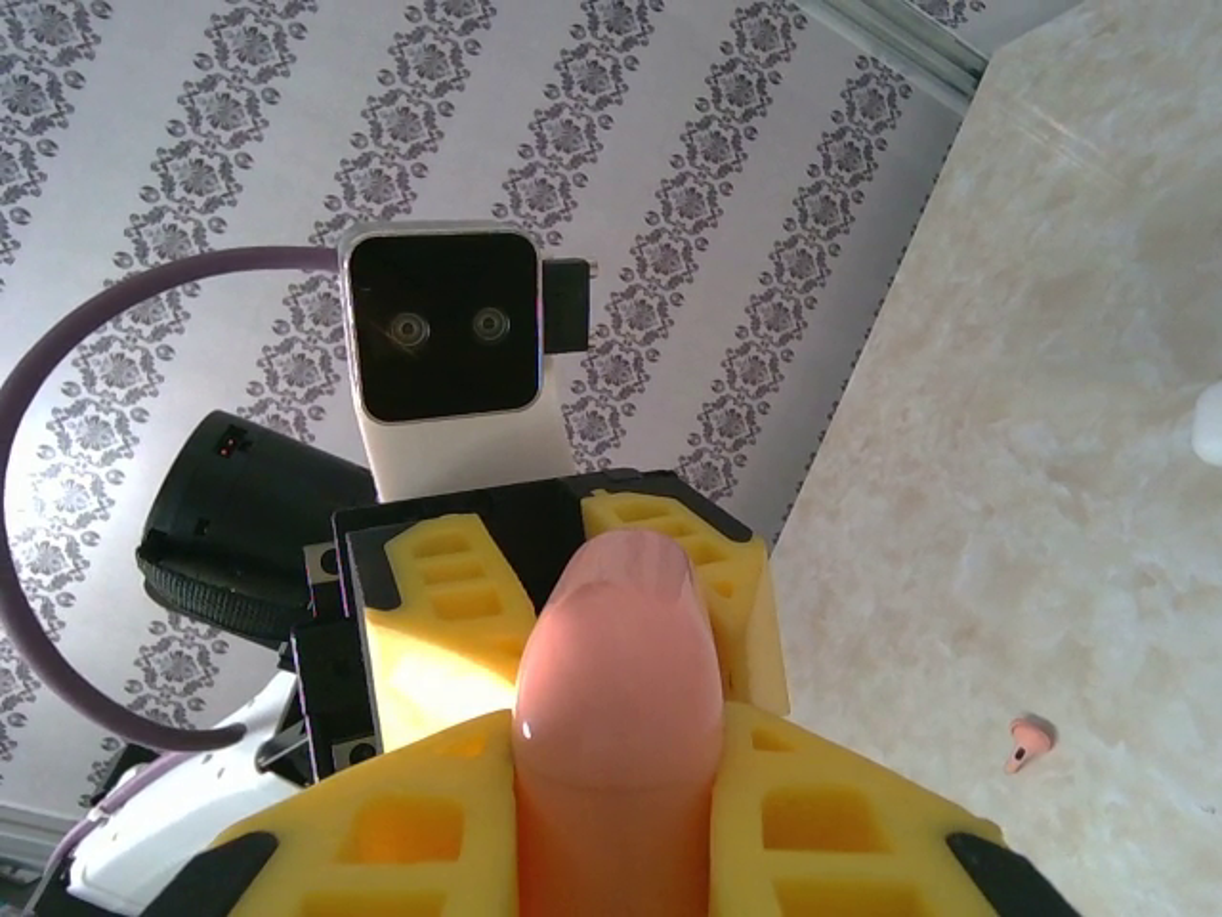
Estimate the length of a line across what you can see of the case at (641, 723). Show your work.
Actual size ≈ 2.1 cm
Edge pixels: (512, 723), (722, 723)
Apparent size = 722 - 512 = 210 px
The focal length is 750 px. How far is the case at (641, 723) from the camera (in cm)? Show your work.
Distance = focal length × actual size / apparent size = 750 × 2.1 / 210 = 7.5 cm
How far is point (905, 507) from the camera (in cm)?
57.8
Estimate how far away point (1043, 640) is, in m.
0.421
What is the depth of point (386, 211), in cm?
67.5
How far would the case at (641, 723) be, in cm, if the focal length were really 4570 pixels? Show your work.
Distance = focal length × actual size / apparent size = 4570 × 2.1 / 210 = 45.7 cm
